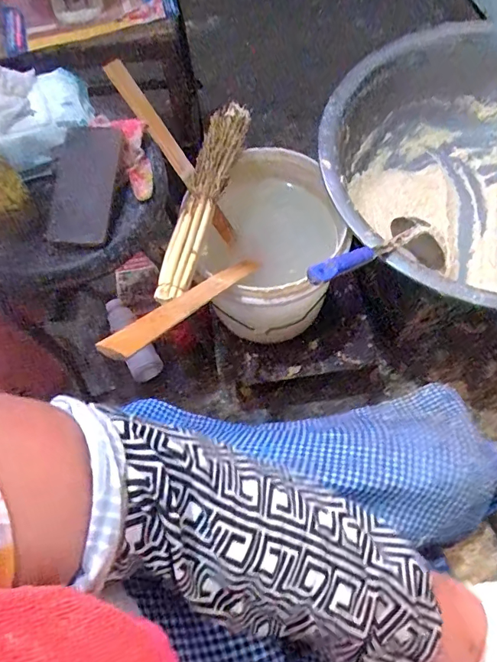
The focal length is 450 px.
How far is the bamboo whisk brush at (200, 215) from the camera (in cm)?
61.8
